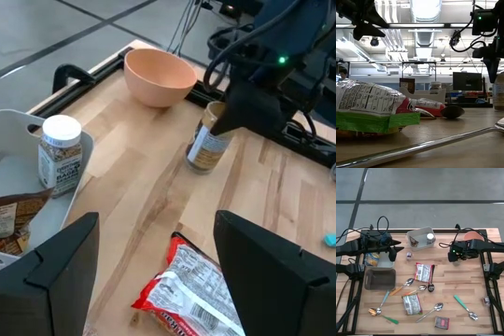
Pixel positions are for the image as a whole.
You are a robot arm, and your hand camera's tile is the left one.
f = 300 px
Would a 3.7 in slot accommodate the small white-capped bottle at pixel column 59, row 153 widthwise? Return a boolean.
true
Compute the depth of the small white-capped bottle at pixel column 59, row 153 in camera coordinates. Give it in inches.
about 13.9 in
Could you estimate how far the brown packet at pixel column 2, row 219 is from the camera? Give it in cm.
about 28.2 cm
